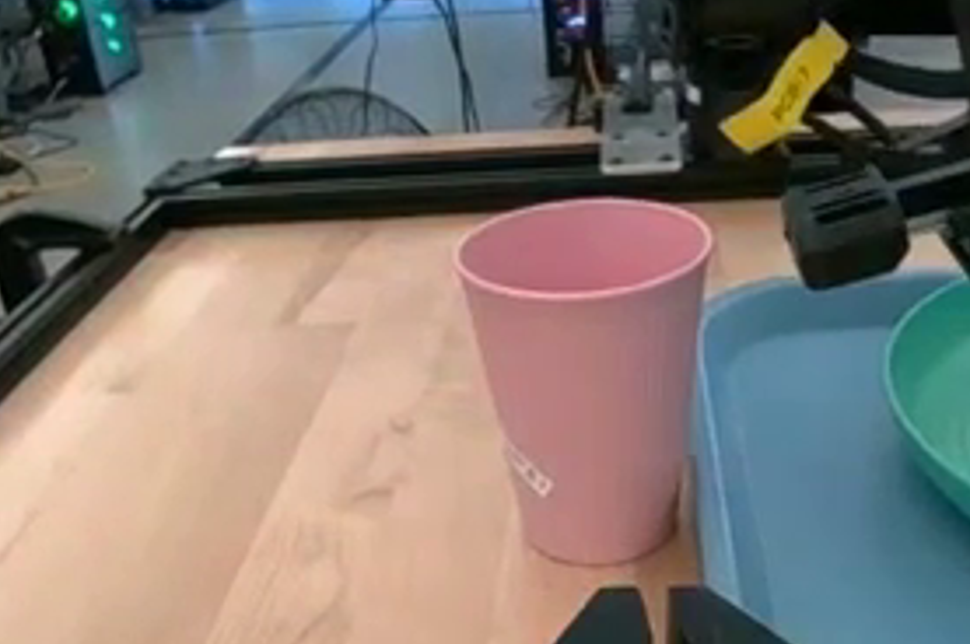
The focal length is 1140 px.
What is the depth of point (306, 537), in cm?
42.6
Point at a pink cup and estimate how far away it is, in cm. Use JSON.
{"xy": [611, 418], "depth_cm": 36.2}
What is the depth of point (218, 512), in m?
0.445
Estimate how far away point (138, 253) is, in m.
0.691
